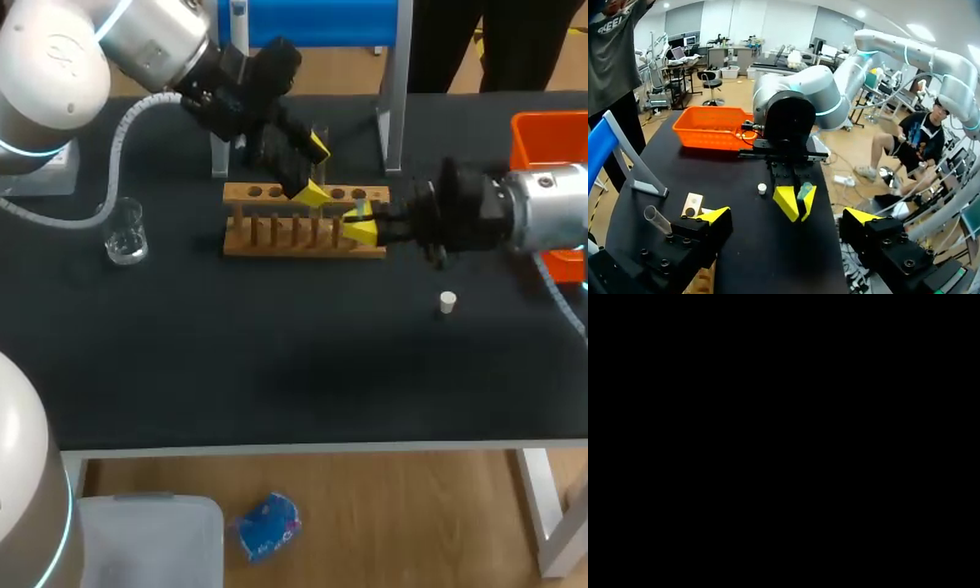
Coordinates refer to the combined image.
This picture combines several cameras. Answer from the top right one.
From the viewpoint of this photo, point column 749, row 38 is 299.4 cm away.
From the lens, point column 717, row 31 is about 353.9 cm away.
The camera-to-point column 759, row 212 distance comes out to 35.5 cm.
